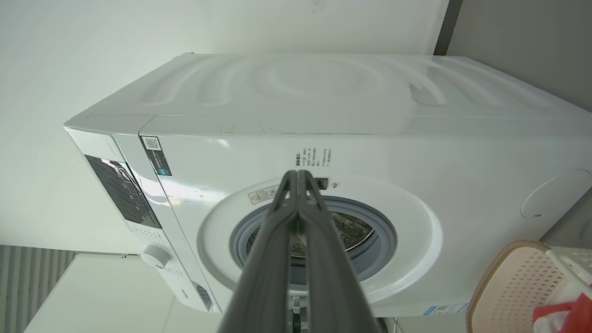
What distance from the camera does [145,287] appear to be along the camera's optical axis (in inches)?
50.60

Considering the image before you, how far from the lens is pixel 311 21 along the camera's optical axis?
72.0cm

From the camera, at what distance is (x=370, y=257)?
0.523 meters

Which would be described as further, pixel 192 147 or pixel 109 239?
pixel 109 239

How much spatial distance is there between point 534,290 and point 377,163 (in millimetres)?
449

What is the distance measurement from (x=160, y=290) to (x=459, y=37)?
179.9 centimetres

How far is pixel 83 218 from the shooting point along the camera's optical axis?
1.258 metres

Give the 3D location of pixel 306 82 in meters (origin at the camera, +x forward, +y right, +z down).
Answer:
(0.441, 0.024, -0.156)

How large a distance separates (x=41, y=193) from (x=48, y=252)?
0.561m

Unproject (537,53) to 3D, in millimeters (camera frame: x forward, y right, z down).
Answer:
(454, 520, -231)

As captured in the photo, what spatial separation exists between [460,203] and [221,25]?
2.634 feet

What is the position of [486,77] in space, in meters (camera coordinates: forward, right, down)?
(0.497, 0.435, -0.191)

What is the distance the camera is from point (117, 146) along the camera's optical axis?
11.86 inches

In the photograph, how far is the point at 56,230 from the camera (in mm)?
1328

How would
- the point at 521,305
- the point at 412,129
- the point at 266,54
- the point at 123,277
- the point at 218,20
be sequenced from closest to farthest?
the point at 412,129, the point at 521,305, the point at 266,54, the point at 218,20, the point at 123,277

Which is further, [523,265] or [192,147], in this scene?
[523,265]

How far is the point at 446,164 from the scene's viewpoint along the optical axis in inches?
12.12

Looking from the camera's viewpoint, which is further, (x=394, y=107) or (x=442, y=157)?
(x=394, y=107)

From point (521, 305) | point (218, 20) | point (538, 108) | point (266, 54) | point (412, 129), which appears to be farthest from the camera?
point (218, 20)

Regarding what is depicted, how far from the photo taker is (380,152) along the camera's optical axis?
29.6 cm

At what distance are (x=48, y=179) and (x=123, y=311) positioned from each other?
0.790 m

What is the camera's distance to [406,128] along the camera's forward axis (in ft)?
0.960

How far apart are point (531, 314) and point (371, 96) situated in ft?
1.818
